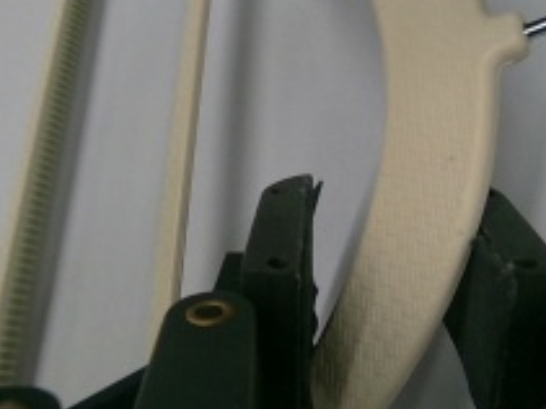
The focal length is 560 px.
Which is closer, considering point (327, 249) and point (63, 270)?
point (327, 249)

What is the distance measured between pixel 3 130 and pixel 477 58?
0.475 feet

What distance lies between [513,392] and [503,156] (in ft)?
0.203

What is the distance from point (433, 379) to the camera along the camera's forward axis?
10.8 cm

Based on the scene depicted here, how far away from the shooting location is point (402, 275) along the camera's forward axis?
0.078 m

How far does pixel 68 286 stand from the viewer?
14.5 cm

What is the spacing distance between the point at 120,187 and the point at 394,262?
92 millimetres

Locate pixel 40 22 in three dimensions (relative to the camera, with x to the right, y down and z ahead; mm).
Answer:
(-74, -59, 185)

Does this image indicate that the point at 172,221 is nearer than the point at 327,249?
No

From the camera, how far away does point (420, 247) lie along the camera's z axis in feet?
0.254

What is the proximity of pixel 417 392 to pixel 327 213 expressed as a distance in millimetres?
43

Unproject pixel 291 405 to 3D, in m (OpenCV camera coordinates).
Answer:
(0.003, 0.026, 0.075)

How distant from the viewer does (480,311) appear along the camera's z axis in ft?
0.248

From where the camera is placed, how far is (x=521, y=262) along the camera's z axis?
0.068m

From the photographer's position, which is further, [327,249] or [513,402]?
[327,249]

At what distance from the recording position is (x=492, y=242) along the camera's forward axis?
0.073m

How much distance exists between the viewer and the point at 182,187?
143mm
